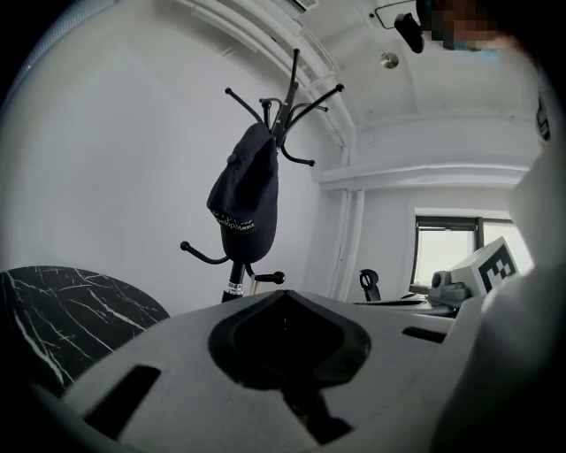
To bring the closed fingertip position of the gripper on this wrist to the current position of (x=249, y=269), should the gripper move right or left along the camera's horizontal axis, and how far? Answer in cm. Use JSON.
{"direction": "left", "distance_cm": 7.9}

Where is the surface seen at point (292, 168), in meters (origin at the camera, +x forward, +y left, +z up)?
(1.320, -0.090, 0.593)

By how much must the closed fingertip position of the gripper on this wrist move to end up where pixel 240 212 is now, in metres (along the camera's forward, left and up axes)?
(0.080, 0.070, 0.072)

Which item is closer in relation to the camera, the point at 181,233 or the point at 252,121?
the point at 181,233

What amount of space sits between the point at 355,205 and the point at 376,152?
0.77 m

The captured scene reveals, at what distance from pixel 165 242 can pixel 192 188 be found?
0.36 metres

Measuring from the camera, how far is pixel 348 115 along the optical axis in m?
1.25

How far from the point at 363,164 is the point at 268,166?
1459mm

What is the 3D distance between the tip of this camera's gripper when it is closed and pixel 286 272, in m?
1.31

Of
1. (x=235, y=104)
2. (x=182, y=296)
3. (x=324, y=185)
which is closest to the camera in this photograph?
(x=182, y=296)

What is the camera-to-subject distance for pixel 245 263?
0.27 m

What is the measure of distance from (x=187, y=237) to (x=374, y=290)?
4.654 feet

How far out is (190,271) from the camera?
71.5cm

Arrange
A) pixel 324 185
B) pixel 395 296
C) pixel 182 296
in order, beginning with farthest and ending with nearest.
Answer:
pixel 324 185 → pixel 395 296 → pixel 182 296

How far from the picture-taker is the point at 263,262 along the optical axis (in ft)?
3.68

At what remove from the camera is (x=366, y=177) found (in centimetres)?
130.8

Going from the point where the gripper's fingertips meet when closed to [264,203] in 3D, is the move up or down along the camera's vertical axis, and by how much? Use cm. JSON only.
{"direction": "up", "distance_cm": 9.1}

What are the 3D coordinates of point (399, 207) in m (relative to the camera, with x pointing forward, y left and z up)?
(1.235, -1.314, 0.207)

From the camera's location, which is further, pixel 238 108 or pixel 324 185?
pixel 324 185

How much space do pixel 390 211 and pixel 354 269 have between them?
790mm

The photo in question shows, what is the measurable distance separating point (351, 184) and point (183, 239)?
171.1cm

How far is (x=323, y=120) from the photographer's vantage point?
56.39 inches

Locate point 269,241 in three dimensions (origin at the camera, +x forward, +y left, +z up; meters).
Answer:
(0.276, 0.030, -0.032)

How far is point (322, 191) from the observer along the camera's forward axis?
5.743 ft

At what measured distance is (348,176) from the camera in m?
1.37

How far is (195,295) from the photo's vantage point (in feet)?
2.38

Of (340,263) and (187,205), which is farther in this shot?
(340,263)
